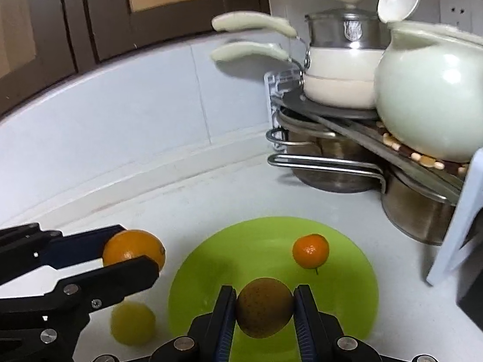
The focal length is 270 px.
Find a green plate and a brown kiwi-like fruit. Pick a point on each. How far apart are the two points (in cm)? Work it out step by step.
Green plate: at (249, 250), depth ≈ 32.7 cm
Brown kiwi-like fruit: at (264, 303), depth ≈ 10.9 cm
Gap across the image ≈ 1.8 cm
Depth gap = 32.7 - 10.9 = 21.8 cm
Distance = √(gap across the image² + depth gap²) = √(1.8² + 21.8²) = 21.9 cm
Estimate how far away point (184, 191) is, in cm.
46.6
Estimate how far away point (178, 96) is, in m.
0.419
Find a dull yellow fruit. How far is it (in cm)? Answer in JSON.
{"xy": [133, 320], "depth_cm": 22.6}
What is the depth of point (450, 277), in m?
0.261
